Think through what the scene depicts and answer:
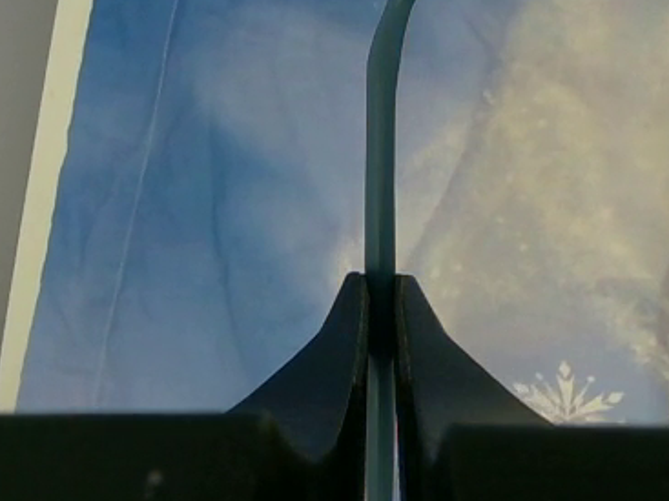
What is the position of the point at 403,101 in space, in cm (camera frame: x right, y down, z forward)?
(2.6, -5.6, 26.6)

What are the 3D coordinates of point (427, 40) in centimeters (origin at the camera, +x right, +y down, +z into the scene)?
(3.4, -7.7, 25.6)

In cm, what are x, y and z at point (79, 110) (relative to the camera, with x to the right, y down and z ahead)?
(-12.3, -6.9, 35.5)

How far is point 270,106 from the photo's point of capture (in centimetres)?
29.8

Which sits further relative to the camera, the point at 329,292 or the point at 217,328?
the point at 217,328

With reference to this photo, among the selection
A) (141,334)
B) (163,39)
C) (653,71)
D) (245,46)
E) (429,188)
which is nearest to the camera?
(653,71)

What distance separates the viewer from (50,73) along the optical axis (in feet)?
1.190

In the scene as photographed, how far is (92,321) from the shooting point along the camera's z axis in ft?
1.245

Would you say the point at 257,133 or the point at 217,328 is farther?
the point at 217,328

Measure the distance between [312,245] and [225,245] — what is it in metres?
0.046

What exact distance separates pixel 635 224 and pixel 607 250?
13 millimetres

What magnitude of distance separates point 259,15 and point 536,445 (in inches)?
11.10

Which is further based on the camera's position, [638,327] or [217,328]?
[217,328]

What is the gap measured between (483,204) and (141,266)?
17.7 cm

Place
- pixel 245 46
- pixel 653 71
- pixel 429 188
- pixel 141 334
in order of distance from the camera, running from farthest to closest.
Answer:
pixel 141 334, pixel 245 46, pixel 429 188, pixel 653 71

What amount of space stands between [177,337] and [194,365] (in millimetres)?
15

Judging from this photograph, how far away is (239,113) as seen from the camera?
307 mm

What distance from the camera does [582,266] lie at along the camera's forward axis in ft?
0.810

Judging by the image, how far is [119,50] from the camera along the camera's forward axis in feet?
1.097

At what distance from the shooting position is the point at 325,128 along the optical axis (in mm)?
287

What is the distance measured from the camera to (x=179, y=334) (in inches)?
13.81

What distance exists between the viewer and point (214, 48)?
0.307 meters

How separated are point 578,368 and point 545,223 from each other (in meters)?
0.055
